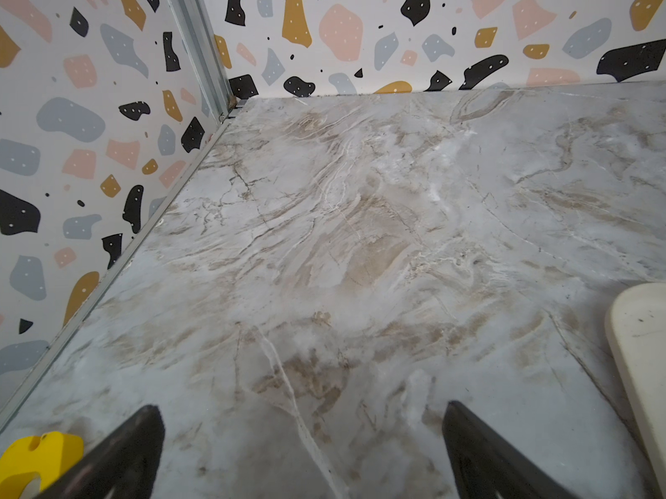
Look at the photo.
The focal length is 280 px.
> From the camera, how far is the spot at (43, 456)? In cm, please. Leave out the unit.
13.3
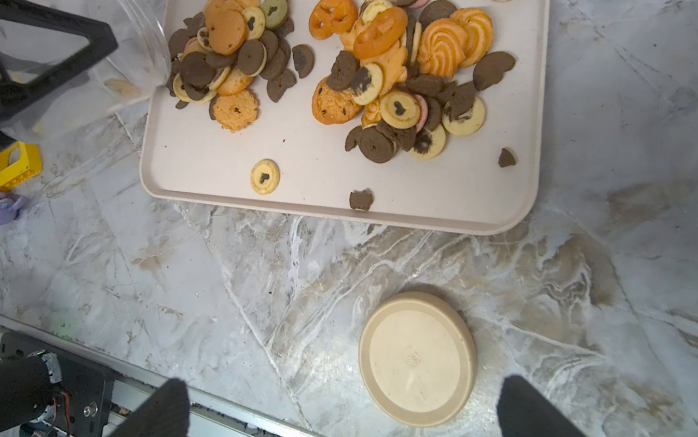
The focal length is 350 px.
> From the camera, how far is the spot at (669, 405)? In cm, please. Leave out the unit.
21.3
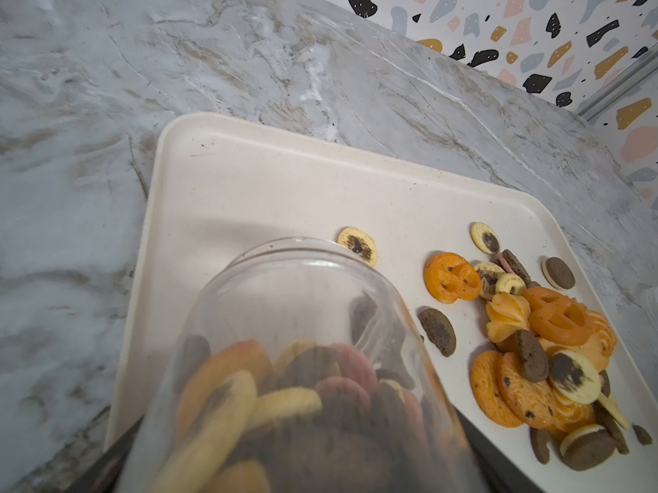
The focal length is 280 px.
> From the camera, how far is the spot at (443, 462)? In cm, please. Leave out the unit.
6.2
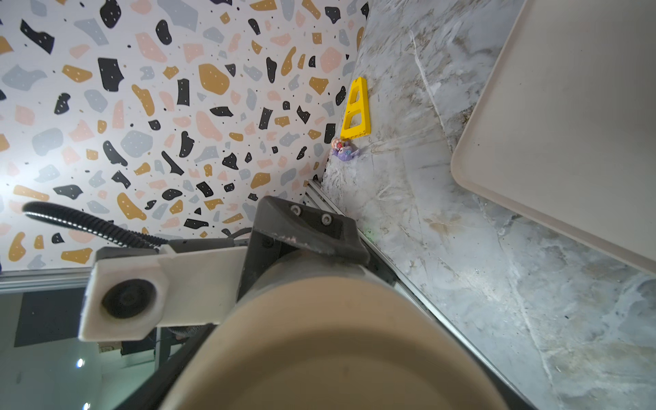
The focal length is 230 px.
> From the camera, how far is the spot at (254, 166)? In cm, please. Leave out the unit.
64.2
